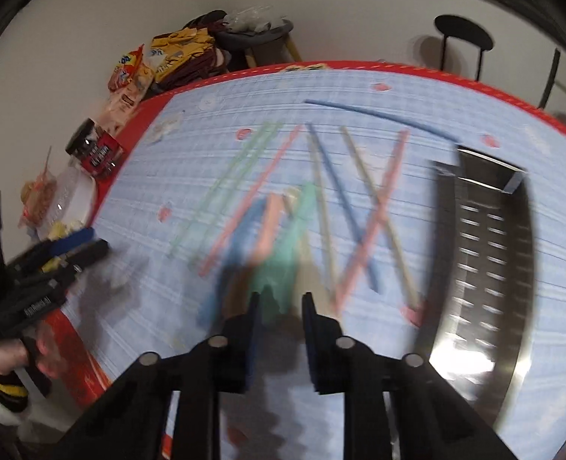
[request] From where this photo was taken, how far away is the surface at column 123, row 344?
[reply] 232 mm
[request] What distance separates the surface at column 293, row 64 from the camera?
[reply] 382 mm
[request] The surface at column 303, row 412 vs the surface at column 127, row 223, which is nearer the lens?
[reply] The surface at column 303, row 412
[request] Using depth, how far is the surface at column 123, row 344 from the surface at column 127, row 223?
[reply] 196 mm
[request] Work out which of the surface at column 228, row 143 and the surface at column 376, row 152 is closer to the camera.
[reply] The surface at column 376, row 152
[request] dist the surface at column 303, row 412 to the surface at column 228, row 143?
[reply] 344 mm
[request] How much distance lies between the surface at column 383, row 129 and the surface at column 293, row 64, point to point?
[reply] 266 mm
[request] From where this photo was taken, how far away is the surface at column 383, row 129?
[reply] 251 mm
